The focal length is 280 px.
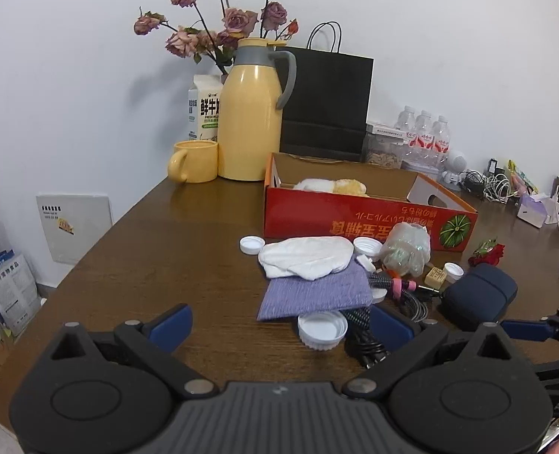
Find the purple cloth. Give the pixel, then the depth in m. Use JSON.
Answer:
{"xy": [315, 296], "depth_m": 0.242}

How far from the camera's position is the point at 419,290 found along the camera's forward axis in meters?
0.253

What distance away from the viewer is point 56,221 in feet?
2.892

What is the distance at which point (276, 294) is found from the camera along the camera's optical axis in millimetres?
250

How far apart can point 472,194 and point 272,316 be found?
0.866m

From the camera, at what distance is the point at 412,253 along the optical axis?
281mm

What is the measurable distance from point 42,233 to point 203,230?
43.14 inches

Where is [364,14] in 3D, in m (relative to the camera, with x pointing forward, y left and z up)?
(0.616, -0.248, 0.630)

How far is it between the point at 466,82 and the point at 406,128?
12.18 inches

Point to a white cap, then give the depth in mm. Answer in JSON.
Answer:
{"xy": [322, 329], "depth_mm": 211}

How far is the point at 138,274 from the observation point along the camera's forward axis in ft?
0.888

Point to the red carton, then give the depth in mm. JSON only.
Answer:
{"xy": [365, 221], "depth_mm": 351}

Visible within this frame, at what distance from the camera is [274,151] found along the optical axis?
580 mm

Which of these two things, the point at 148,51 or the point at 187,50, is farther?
the point at 148,51

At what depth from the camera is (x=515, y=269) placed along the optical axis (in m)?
0.343

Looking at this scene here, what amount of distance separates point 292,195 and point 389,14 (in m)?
0.735

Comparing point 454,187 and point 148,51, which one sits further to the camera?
point 454,187

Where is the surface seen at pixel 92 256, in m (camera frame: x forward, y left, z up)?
(0.289, 0.233, -0.035)

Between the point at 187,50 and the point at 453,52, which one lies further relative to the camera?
the point at 453,52

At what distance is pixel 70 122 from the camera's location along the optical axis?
0.732 meters
